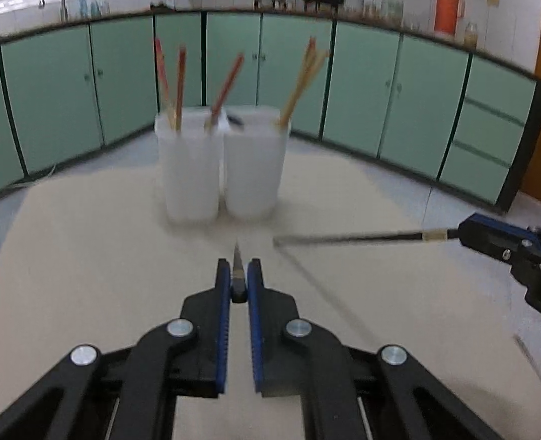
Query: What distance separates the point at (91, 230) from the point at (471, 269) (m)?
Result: They're about 1.257 metres apart.
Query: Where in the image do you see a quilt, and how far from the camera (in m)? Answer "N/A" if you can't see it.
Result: N/A
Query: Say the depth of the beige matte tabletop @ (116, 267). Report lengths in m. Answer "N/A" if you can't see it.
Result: The depth is 0.298 metres.
